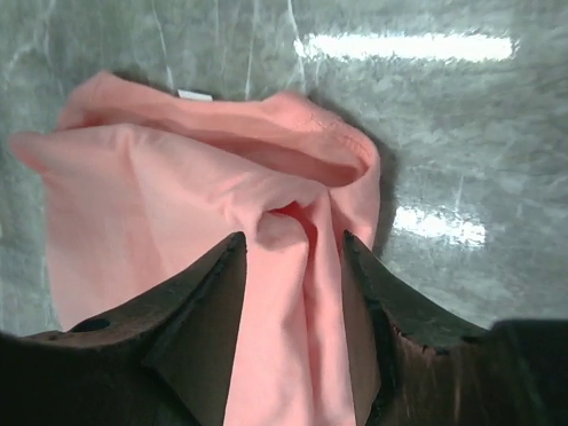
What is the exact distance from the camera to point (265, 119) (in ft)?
0.742

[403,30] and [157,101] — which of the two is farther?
[157,101]

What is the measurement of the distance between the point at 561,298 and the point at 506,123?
75mm

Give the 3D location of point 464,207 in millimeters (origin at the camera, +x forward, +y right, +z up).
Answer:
(190, 78, 2)

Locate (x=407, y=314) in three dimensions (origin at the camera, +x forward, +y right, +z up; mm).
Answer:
(82, 23, -19)

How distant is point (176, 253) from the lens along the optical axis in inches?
10.43

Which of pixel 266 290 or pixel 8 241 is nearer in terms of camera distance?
pixel 266 290

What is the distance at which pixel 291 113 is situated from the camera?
214 mm

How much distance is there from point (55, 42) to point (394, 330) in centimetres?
35.8

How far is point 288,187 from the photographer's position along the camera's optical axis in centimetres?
18.9

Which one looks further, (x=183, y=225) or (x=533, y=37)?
(x=183, y=225)

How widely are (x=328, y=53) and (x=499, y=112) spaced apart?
3.21 inches

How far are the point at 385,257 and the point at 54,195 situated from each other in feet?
0.767

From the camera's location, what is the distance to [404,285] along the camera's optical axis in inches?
3.87

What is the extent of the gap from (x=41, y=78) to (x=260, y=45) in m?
0.230

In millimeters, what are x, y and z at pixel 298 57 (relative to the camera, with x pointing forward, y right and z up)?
(216, 7, 76)

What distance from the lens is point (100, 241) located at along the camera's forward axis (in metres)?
0.306

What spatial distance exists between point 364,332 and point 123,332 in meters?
0.043

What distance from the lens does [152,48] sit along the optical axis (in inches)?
10.86

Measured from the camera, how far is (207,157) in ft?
0.716

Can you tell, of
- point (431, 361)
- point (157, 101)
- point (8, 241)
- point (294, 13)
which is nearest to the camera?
point (431, 361)

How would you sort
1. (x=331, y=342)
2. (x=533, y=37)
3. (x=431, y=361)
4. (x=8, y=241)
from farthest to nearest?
1. (x=8, y=241)
2. (x=331, y=342)
3. (x=533, y=37)
4. (x=431, y=361)

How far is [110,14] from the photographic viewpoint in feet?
0.949
